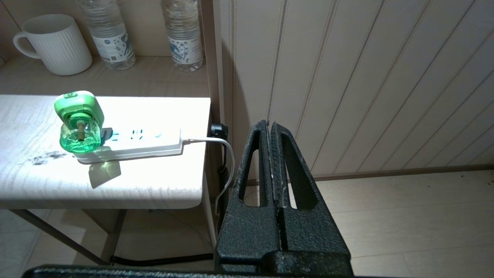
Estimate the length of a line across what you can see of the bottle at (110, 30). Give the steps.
Physical span: about 7.0 cm
Opposite edges: (93, 38), (124, 24)
Apparent span = sqrt((124 - 93)^2 + (38 - 24)^2) = 34 px
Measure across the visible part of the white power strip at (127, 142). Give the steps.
Physical span: about 5.0 cm
Opposite edges: (126, 128), (129, 158)
Apparent span = sqrt((129 - 126)^2 + (158 - 128)^2) = 30 px
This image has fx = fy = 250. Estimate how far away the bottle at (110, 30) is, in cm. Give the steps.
Distance from the camera = focal length * physical span / apparent span = 250 * 7.0 / 34 = 51.5 cm
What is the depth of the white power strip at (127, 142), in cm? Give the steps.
Distance from the camera = focal length * physical span / apparent span = 250 * 5.0 / 30 = 41.7 cm
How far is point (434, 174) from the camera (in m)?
1.264
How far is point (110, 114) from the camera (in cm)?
45.6
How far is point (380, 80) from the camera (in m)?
0.760
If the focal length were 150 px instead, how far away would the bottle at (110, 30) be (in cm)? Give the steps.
Distance from the camera = focal length * physical span / apparent span = 150 * 7.0 / 34 = 30.9 cm
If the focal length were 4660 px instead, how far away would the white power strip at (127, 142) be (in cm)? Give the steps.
Distance from the camera = focal length * physical span / apparent span = 4660 * 5.0 / 30 = 776.7 cm
